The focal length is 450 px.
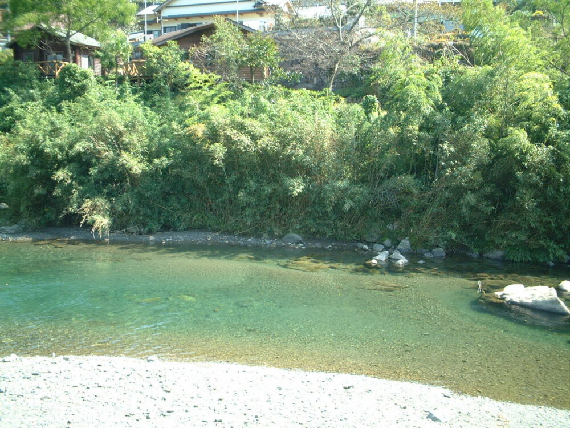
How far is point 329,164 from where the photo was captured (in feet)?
47.6

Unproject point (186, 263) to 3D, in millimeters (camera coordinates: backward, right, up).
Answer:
(-12734, -2779, -1402)

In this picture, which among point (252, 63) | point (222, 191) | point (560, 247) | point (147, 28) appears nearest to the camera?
point (560, 247)

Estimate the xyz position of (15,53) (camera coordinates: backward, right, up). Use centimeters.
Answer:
(-2930, -1745, 1037)

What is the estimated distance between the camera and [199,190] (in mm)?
16109

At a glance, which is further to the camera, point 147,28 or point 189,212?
point 147,28

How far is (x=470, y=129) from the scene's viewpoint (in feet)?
42.2

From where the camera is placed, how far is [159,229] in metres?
16.2

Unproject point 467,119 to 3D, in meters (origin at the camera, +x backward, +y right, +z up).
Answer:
(-13.51, 5.45, 2.81)

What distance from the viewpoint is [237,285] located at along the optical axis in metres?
10.9

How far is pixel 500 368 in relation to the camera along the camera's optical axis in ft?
22.4

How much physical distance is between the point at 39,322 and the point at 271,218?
841 centimetres

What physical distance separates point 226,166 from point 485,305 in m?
9.32

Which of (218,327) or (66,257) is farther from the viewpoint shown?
(66,257)

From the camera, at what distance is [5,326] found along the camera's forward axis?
813 centimetres

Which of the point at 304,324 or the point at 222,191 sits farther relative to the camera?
the point at 222,191

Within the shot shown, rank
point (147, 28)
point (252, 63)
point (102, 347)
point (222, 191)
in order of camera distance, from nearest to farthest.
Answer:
point (102, 347), point (222, 191), point (252, 63), point (147, 28)

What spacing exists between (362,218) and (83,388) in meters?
10.6

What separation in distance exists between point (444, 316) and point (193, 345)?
4860 millimetres

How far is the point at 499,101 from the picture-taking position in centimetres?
1343

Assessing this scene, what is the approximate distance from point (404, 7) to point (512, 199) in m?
14.0

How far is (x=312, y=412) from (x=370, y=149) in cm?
1060

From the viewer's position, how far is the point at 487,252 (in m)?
13.5
